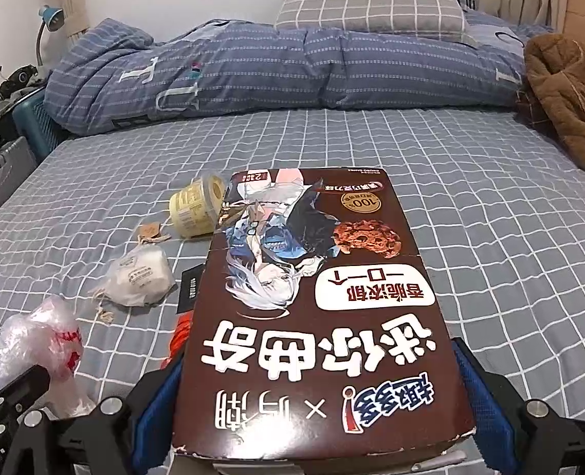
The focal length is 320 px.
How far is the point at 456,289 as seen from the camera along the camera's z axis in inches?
12.56

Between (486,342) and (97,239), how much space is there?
1.855ft

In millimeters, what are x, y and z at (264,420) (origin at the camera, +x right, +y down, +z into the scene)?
(-9, 50, 77)

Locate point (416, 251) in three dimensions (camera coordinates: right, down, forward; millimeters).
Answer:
(50, 5, 122)

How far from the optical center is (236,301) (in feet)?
0.359

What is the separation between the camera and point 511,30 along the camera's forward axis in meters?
0.752

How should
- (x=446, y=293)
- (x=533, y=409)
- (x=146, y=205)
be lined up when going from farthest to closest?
(x=146, y=205), (x=446, y=293), (x=533, y=409)

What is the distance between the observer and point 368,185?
0.523ft

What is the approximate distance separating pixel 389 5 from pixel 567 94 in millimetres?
585

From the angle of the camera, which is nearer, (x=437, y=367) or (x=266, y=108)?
(x=437, y=367)

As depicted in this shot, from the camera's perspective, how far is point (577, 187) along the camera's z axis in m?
0.438

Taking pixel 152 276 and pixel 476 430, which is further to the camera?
pixel 152 276

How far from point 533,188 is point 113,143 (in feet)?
3.519

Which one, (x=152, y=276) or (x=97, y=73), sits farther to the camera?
(x=97, y=73)

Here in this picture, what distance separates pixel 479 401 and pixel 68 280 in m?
0.505

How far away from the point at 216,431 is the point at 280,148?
0.612 m

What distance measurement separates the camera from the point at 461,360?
0.086 metres

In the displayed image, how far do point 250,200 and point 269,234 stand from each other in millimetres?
30

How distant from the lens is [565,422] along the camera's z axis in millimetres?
47

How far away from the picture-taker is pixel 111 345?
1.001 ft

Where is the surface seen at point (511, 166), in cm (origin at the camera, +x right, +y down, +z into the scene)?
(43.1, -15.1, 51.2)

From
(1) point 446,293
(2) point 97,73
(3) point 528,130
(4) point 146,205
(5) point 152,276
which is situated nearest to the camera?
(1) point 446,293

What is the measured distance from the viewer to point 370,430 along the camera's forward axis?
2.84 inches
